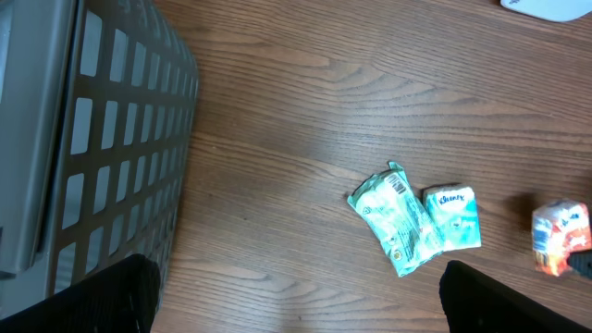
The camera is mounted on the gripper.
Query: To push the grey lattice basket @ (120, 135) aside, should the gripper travel along the left or right part of the frame?
Result: Left
Query: Turning the camera which way, left or right, would fail to move the grey lattice basket @ (120, 135) toward the centre of the frame?
Result: Right
